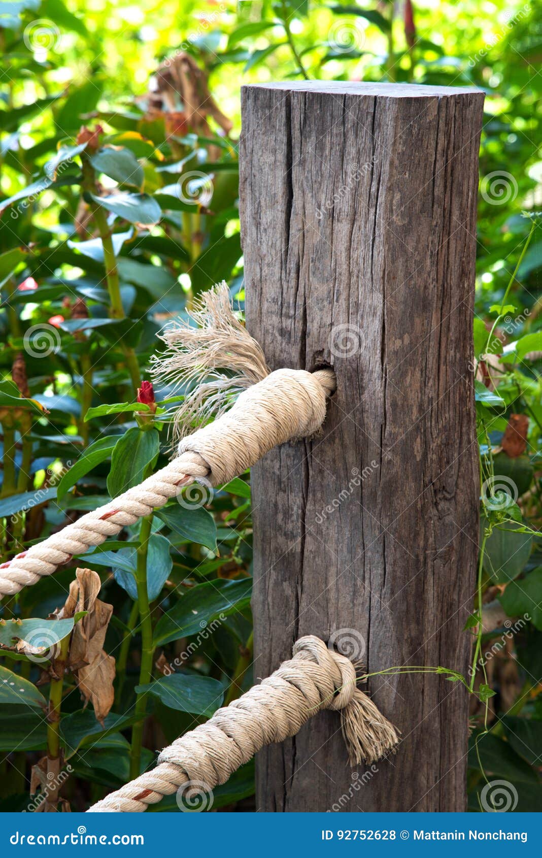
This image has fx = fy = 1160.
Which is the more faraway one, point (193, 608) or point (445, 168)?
point (193, 608)
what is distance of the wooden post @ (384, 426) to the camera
roughly 93.5cm
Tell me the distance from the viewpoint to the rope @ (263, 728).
roughly 91.8cm
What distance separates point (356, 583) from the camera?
roughly 96.0cm
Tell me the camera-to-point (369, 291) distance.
roughly 90.9cm
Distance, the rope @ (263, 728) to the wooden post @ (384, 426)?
roughly 26.0cm
